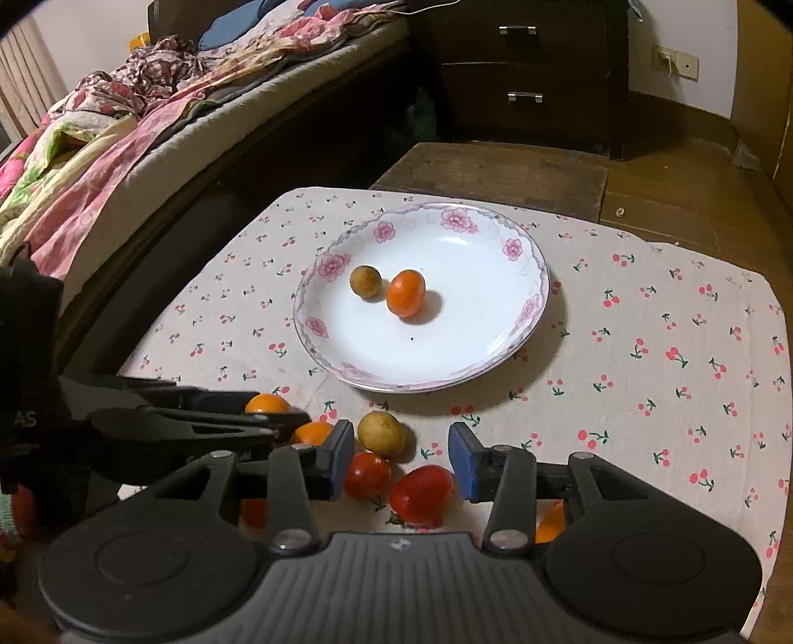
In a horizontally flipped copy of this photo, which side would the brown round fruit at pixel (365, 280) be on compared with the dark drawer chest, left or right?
right
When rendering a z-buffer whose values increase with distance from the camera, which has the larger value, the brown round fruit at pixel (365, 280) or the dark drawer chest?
the dark drawer chest
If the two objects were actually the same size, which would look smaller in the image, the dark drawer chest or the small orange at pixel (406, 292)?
the dark drawer chest
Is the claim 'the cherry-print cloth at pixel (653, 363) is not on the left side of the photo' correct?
yes
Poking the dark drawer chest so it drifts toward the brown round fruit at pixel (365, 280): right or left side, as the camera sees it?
right
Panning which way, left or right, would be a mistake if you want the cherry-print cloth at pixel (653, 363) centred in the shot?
left
